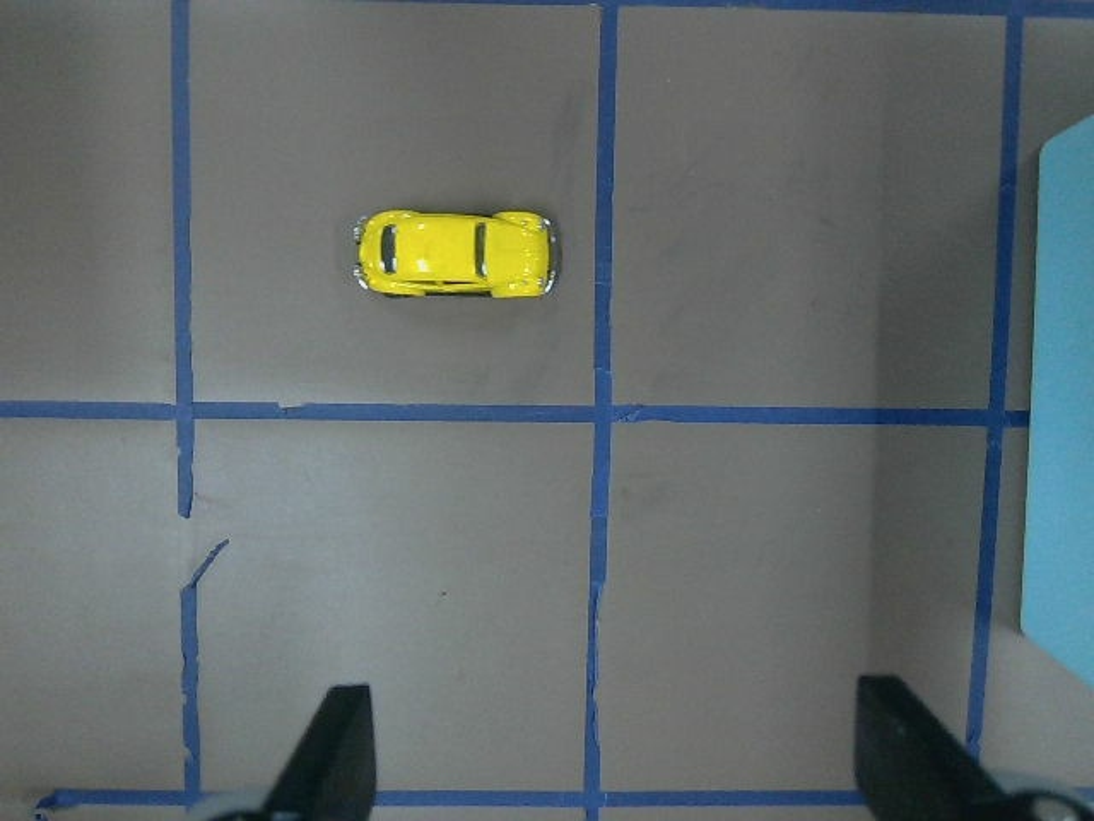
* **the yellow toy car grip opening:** 4 cm
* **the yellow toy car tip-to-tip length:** 11 cm
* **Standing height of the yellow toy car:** 3 cm
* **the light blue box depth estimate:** 45 cm
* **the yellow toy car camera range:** 43 cm
